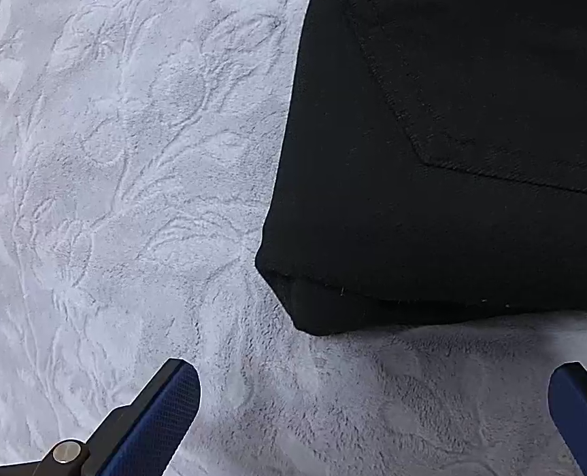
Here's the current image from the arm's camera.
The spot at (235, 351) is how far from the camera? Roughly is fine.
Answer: approx. 16 centimetres
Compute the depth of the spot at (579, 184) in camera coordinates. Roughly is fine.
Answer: approx. 11 centimetres
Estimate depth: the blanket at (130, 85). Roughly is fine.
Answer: approx. 18 centimetres
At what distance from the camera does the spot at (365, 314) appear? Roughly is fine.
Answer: approx. 14 centimetres
